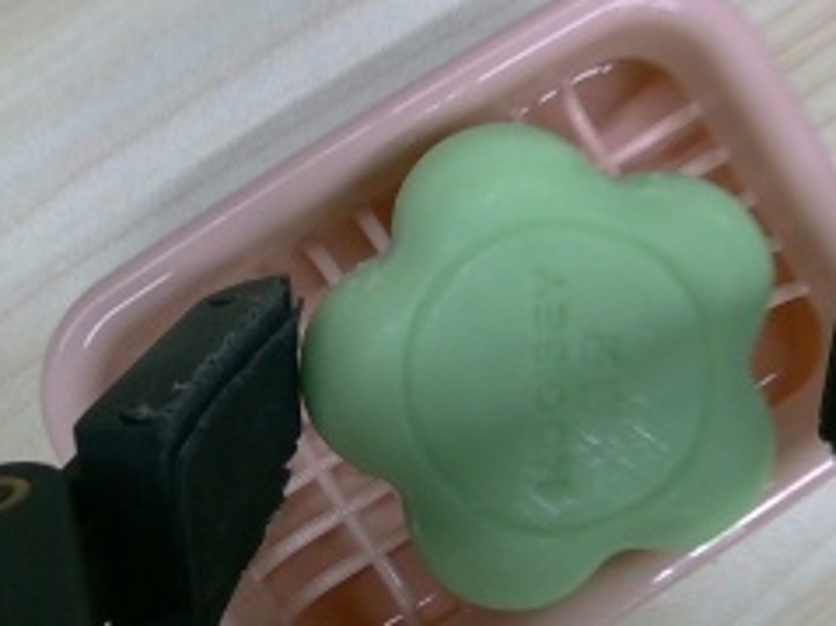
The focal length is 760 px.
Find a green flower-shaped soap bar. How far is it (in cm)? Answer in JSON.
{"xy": [526, 361], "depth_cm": 9.4}
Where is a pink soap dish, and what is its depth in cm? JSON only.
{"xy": [582, 71], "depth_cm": 12.3}
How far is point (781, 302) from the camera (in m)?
0.131
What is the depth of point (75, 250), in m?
0.141
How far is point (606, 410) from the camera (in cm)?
9.4
